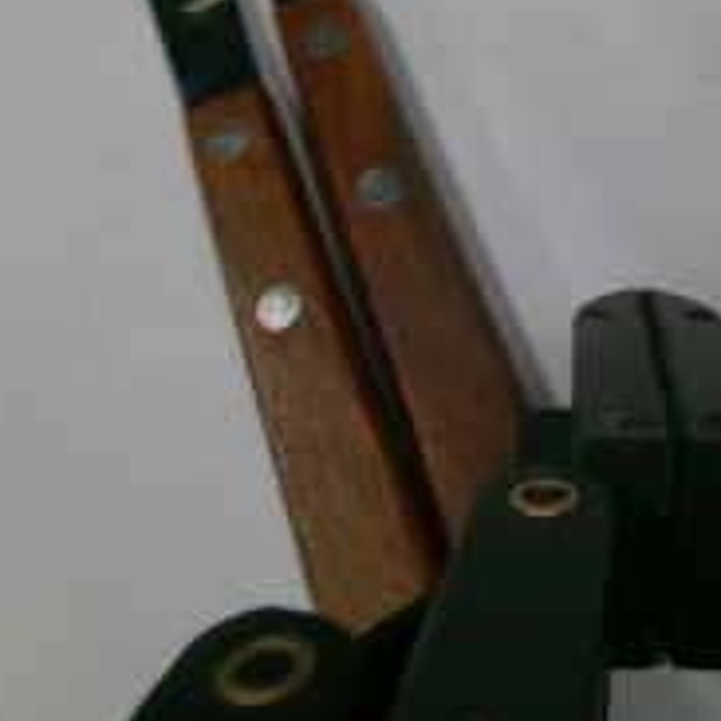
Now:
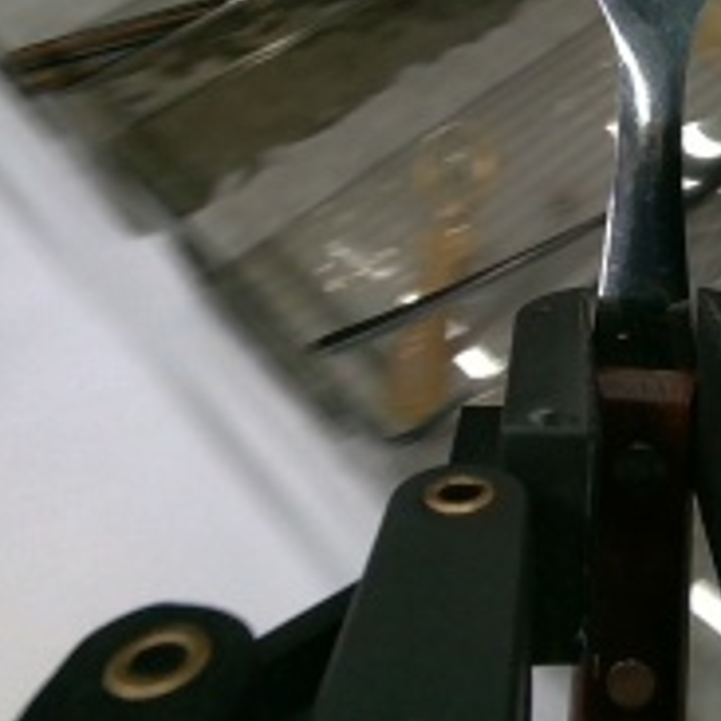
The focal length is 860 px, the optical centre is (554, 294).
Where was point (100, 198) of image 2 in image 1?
out of view
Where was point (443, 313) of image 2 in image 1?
out of view
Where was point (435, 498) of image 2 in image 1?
on the gripper
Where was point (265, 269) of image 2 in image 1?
out of view
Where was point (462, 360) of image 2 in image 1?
out of view
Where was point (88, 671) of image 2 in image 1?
on the gripper
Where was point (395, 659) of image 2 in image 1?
on the gripper
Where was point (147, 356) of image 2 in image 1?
out of view
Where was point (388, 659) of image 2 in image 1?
on the gripper
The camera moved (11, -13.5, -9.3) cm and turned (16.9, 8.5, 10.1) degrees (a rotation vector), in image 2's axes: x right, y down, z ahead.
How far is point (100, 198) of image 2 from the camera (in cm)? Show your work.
Same point in image 1: out of view, so can't triangulate
Depth ~ 36.1 cm
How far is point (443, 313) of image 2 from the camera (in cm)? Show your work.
Same point in image 1: out of view, so can't triangulate
Depth ~ 31.6 cm
